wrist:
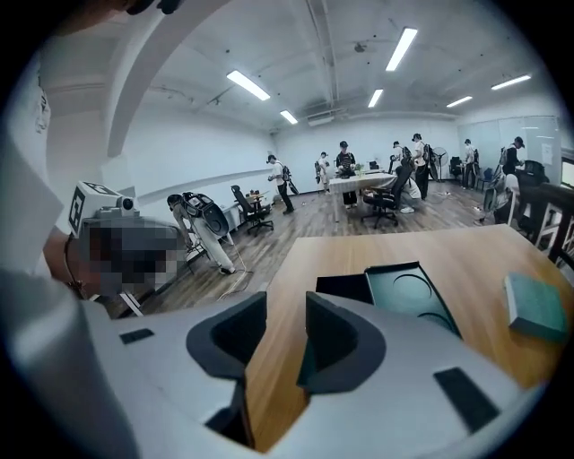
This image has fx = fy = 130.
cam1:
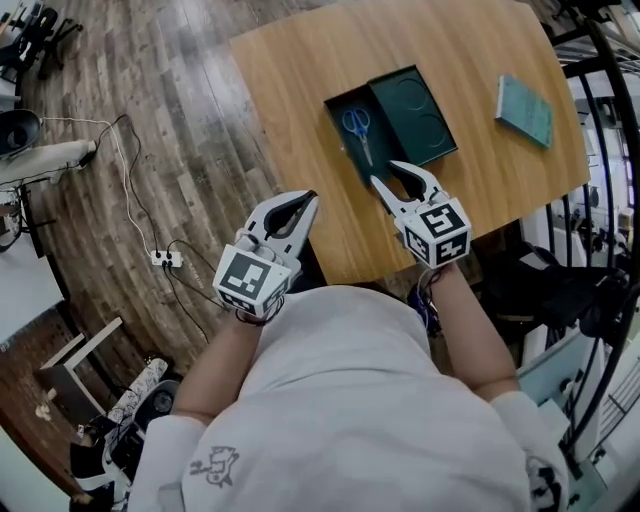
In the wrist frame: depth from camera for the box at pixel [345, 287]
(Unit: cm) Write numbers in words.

thirty centimetres

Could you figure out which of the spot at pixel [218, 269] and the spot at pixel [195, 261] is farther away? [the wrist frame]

the spot at pixel [195, 261]

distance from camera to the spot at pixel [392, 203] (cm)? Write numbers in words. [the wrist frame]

one hundred seventy-five centimetres

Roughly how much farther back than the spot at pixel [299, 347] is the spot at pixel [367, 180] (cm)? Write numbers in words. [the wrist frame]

one hundred eighty-two centimetres

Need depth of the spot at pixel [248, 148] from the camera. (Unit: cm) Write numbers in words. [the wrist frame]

three hundred eighty-nine centimetres

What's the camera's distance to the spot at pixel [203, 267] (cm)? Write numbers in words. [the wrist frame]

two hundred seven centimetres

